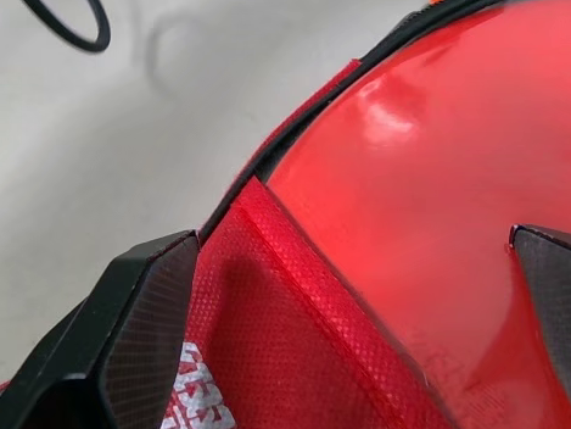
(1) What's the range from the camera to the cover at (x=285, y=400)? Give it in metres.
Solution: About 0.098m
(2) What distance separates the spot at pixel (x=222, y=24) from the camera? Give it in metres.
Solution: About 0.220m
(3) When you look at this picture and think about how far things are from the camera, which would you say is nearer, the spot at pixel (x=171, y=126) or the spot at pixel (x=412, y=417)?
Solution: The spot at pixel (x=412, y=417)
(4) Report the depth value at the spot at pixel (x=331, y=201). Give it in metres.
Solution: About 0.122m
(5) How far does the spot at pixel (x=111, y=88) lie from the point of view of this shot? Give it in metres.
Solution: About 0.213m
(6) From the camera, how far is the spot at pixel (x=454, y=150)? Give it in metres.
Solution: About 0.123m
